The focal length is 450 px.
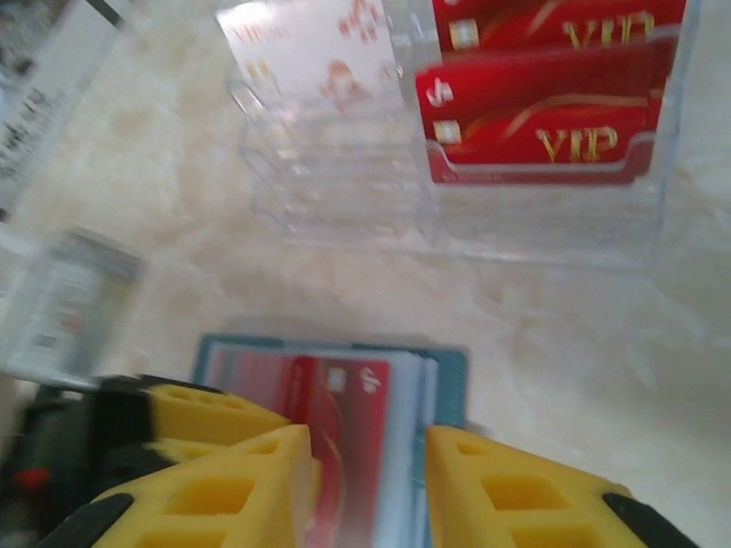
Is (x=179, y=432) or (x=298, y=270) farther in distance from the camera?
(x=298, y=270)

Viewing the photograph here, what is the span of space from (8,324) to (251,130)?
0.238 meters

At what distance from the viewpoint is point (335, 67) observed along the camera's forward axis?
209 mm

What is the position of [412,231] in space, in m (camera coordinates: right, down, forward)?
(0.025, -0.026, 0.242)

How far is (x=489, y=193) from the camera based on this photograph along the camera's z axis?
0.231 metres

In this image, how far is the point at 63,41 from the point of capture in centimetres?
42.0

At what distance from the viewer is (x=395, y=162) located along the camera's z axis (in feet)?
0.857

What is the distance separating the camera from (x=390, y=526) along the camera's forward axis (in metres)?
0.186

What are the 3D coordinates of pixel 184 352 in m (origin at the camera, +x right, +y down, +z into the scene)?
(-0.113, 0.046, 0.280)

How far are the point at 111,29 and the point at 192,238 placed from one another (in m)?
0.297

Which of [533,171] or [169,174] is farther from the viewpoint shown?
[169,174]

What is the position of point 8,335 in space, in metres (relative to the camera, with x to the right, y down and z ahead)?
(-0.092, 0.015, 0.115)

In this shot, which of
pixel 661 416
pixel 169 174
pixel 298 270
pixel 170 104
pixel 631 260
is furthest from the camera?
pixel 170 104

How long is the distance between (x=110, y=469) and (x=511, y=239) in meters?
0.187

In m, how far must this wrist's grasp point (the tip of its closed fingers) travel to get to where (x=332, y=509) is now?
0.124

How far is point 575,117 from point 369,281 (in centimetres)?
12.4

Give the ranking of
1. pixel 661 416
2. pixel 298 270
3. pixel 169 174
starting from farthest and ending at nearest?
pixel 169 174 > pixel 298 270 > pixel 661 416

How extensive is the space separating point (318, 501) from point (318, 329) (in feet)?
0.283

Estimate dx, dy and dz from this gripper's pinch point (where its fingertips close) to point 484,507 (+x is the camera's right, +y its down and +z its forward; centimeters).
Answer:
(1.6, -0.4, -3.2)

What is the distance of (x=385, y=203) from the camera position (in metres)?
0.255

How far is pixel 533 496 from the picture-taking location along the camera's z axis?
7.2 centimetres

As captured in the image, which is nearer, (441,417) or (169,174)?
(441,417)

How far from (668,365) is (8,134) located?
0.530 metres

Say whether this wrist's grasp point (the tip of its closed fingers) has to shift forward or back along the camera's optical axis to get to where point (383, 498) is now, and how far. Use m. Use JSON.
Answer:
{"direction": "forward", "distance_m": 0.097}

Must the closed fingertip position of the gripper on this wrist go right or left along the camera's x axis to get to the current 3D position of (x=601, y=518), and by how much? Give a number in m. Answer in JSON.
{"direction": "right", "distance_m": 0.030}

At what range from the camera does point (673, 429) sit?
0.558ft

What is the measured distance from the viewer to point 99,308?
0.129m
